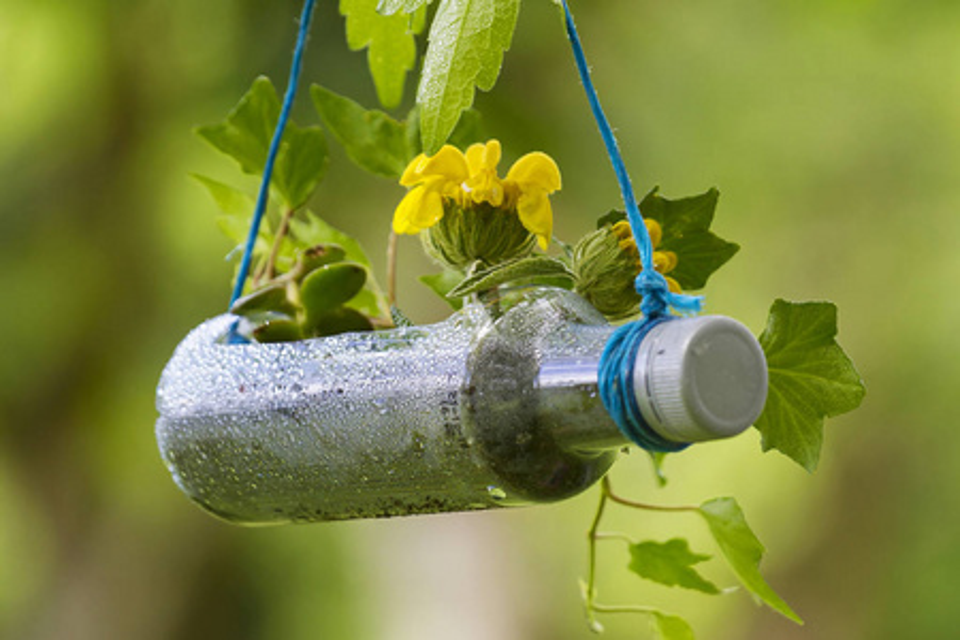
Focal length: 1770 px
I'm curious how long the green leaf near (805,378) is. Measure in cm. 4 cm
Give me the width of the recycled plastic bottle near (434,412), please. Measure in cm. 5 cm
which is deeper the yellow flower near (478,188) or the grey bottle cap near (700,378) The yellow flower
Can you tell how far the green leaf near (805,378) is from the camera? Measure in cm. 47 cm
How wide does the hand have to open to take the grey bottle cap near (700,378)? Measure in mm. 28 mm
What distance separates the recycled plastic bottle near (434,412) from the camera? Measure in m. 0.43 m
